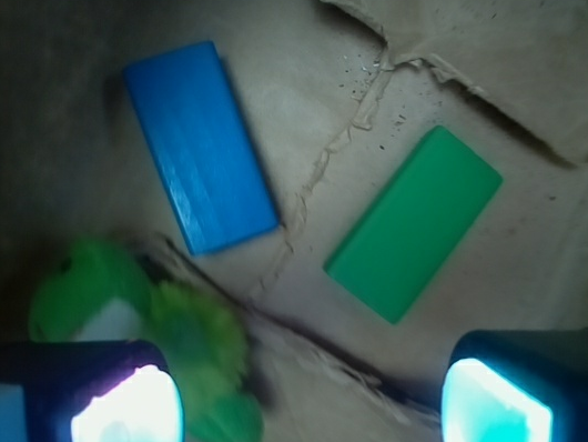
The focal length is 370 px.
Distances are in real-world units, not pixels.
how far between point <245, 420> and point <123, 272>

roughly 5.9 centimetres

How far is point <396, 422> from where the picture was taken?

roughly 12.5 centimetres

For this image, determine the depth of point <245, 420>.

roughly 11.2 centimetres

